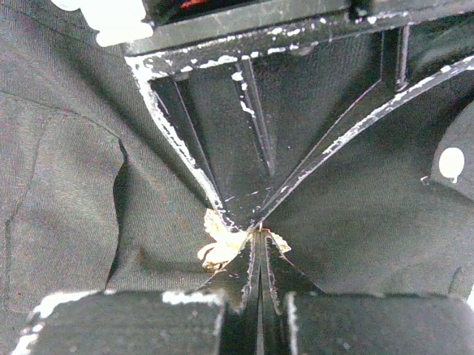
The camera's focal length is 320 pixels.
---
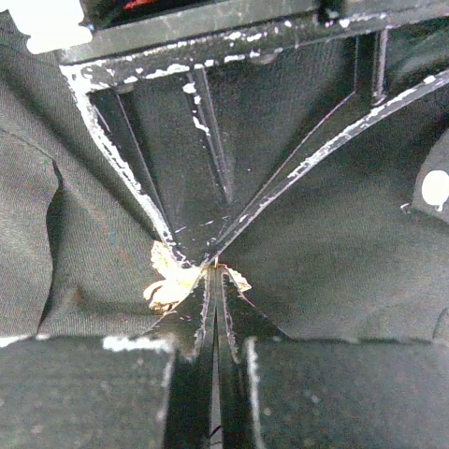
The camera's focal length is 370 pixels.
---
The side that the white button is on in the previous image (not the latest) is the right.
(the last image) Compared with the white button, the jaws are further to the left in the image.
